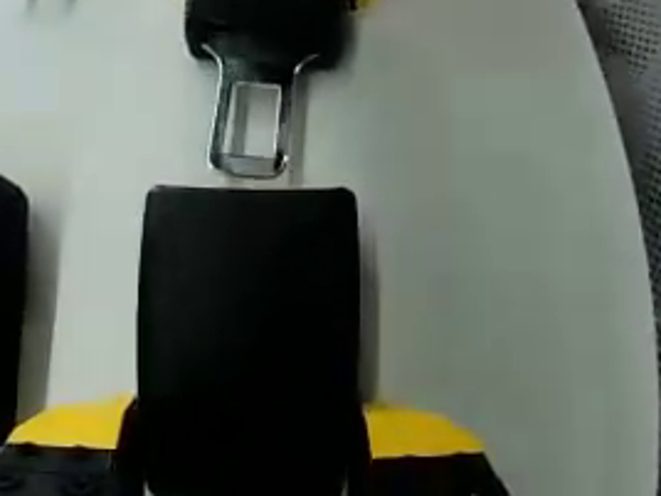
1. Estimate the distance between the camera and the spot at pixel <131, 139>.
Roughly 13.8 cm from the viewpoint.
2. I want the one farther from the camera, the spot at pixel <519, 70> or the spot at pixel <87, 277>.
Looks like the spot at pixel <519, 70>.
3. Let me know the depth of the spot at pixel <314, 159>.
About 14.6 cm.
